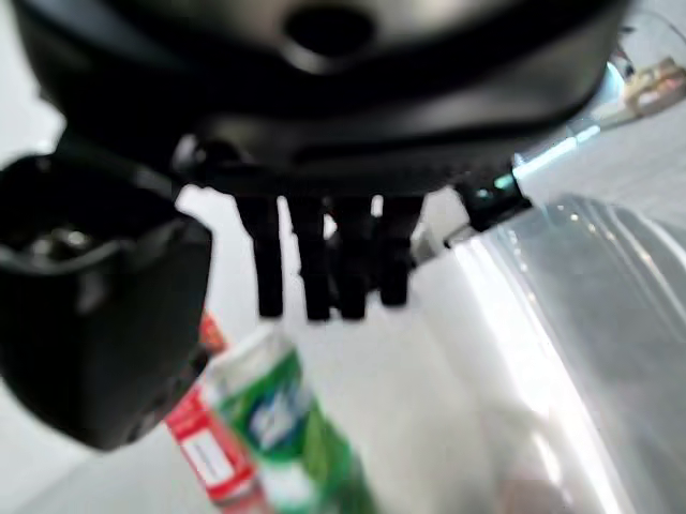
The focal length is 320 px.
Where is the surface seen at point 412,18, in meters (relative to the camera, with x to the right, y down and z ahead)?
(0.010, -0.031, 0.041)

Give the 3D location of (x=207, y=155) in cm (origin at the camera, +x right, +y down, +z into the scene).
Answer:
(-2.3, -2.0, 6.0)

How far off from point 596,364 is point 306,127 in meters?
0.19

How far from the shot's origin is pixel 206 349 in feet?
0.30

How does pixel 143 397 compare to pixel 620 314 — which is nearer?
pixel 143 397

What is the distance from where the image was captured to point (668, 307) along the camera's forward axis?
0.16 metres

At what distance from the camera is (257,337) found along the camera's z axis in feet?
0.50

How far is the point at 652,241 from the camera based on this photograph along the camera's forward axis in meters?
0.20

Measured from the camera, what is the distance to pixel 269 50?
43 mm

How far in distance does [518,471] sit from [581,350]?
7.4cm

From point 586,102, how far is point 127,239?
7.8 cm

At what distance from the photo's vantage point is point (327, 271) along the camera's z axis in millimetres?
138

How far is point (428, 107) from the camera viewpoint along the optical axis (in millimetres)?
48

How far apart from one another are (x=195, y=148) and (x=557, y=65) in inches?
2.24

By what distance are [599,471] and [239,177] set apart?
17.0 centimetres

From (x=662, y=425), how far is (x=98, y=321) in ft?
0.61

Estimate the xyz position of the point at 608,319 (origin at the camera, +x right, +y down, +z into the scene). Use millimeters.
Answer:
(152, 30, 177)

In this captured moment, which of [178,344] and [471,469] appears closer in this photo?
[178,344]

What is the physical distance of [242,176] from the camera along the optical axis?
6.4 centimetres

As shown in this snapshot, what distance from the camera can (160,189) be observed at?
0.06 m

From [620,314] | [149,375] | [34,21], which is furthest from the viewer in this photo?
[620,314]

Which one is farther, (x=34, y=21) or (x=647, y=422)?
(x=647, y=422)

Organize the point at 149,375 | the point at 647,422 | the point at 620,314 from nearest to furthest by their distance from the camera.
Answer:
1. the point at 149,375
2. the point at 647,422
3. the point at 620,314
